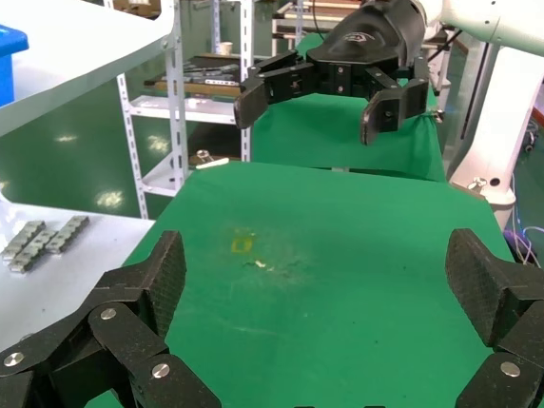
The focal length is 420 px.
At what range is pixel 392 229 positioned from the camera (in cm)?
68.2

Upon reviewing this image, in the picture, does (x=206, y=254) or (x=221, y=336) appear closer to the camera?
(x=221, y=336)

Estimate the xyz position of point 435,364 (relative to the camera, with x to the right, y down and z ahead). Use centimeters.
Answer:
(18.8, 18.5, 46.3)

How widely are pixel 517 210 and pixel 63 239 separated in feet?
7.170

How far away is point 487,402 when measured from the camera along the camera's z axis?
0.075m

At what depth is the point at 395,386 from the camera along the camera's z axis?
0.438 m

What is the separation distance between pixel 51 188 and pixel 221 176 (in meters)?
1.740

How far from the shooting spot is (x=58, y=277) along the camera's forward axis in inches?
28.08

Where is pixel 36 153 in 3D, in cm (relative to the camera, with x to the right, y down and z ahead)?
(-139.7, -29.9, 250.0)

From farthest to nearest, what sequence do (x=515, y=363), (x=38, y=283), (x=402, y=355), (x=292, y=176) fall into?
(x=292, y=176), (x=38, y=283), (x=402, y=355), (x=515, y=363)

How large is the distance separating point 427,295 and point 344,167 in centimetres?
81.9

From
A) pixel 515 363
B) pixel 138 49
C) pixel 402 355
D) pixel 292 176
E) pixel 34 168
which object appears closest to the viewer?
pixel 515 363

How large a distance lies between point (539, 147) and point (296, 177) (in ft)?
8.995

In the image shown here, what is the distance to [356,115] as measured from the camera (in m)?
1.242

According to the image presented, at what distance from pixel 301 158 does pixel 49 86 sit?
0.951 m

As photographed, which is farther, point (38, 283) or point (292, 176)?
point (292, 176)

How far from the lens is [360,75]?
0.337 meters

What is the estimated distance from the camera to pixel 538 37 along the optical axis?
0.513 meters

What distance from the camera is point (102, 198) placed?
212.7cm

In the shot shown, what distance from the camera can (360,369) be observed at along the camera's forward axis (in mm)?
455

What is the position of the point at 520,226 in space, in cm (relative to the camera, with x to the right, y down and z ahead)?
(125.1, 11.5, 202.7)

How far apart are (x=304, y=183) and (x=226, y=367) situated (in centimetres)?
42.6

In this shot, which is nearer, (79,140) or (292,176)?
(292,176)
